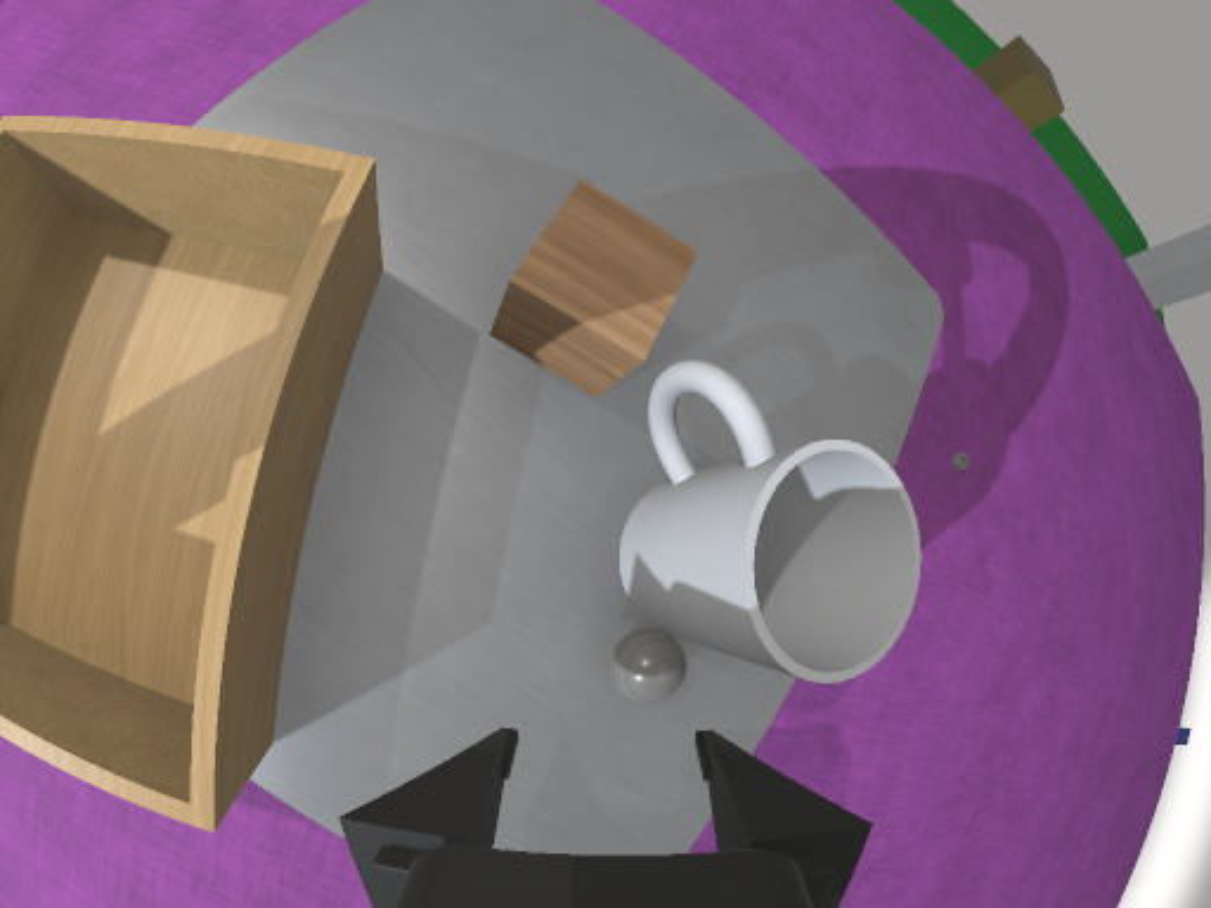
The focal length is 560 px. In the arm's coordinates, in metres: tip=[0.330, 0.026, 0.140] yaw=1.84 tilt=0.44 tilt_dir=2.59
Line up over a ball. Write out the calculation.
Ball: pixel (649, 665)
Spot straight below the gripper: (561, 691)
Error right in the image ≈ 0.024 m
Error up in the image ≈ 0.014 m
Image right, in the arm's axes = (cos(yaw), sin(yaw)) = (cos(1.84), sin(1.84)) = (-0.266, 0.964)
Image up, in the arm's axes = (-sin(yaw), cos(yaw)) = (-0.964, -0.266)
Move = error right × image right + error up × image up = 0.024 × (-0.266, 0.964) + 0.014 × (-0.964, -0.266) = (-0.020, 0.019) m
New position = tip + move = (0.330, 0.026) + (-0.020, 0.019) = (0.310, 0.045) m
Distance to move = √((-0.020)² + 0.019²) = 0.028 m
Already lined up (within 0.02 m)? 0.028 ≥ 0.02, so no
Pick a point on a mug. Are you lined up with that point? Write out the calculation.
Mug: pixel (805, 545)
Spot straight below the gripper: (561, 691)
Error right in the image ≈ 0.086 m
Error up in the image ≈ 0.055 m
Image right, in the arm's axes = (cos(yaw), sin(yaw)) = (cos(1.84), sin(1.84)) = (-0.266, 0.964)
Image up, in the arm's axes = (-sin(yaw), cos(yaw)) = (-0.964, -0.266)
Move = error right × image right + error up × image up = 0.086 × (-0.266, 0.964) + 0.055 × (-0.964, -0.266) = (-0.076, 0.068) m
New position = tip + move = (0.330, 0.026) + (-0.076, 0.068) = (0.254, 0.094) m
Distance to move = √((-0.076)² + 0.068²) = 0.102 m
Lined up (within 0.02 m)? 0.102 ≥ 0.02, so no
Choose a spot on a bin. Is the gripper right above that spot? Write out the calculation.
Bin: pixel (152, 429)
Spot straight below the gripper: (561, 691)
Error right in the image ≈ -0.160 m
Error up in the image ≈ 0.089 m
Image right, in the arm's axes = (cos(yaw), sin(yaw)) = (cos(1.84), sin(1.84)) = (-0.266, 0.964)
Image up, in the arm's axes = (-sin(yaw), cos(yaw)) = (-0.964, -0.266)
Move = error right × image right + error up × image up = -0.160 × (-0.266, 0.964) + 0.089 × (-0.964, -0.266) = (-0.043, -0.178) m
New position = tip + move = (0.330, 0.026) + (-0.043, -0.178) = (0.287, -0.152) m
Distance to move = √((-0.043)² + (-0.178)²) = 0.183 m
Lined up (within 0.02 m)? 0.183 ≥ 0.02, so no
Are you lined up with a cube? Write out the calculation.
Cube: pixel (592, 292)
Spot straight below the gripper: (561, 691)
Error right in the image ≈ -0.005 m (measured parallel to the ground, though from here the point appears right of the landing spot)
Error up in the image ≈ 0.134 m
Image right, in the arm's axes = (cos(yaw), sin(yaw)) = (cos(1.84), sin(1.84)) = (-0.266, 0.964)
Image up, in the arm's axes = (-sin(yaw), cos(yaw)) = (-0.964, -0.266)
Move = error right × image right + error up × image up = -0.005 × (-0.266, 0.964) + 0.134 × (-0.964, -0.266) = (-0.128, -0.040) m
New position = tip + move = (0.330, 0.026) + (-0.128, -0.040) = (0.202, -0.014) m
Distance to move = √((-0.128)² + (-0.040)²) = 0.134 m
Lined up (within 0.02 m)? 0.134 ≥ 0.02, so no
